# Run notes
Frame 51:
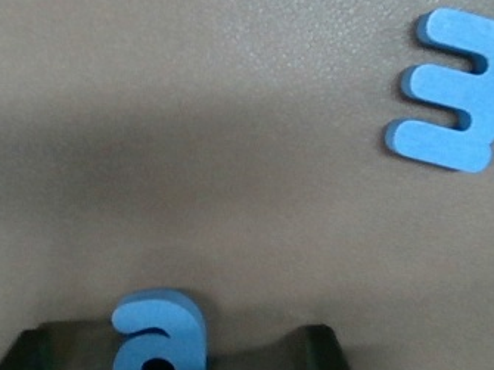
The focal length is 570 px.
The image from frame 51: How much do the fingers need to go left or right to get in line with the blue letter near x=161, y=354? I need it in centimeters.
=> left: 0.3 cm
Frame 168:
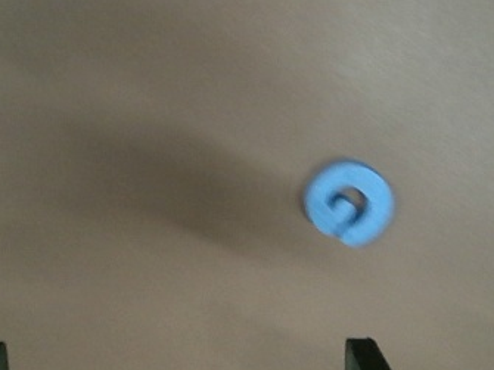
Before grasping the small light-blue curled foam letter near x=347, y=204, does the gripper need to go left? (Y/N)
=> N
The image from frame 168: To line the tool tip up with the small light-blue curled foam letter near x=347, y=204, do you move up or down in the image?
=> up
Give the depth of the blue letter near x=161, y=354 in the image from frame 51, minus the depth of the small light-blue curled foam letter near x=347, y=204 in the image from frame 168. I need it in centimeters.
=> -8.0 cm
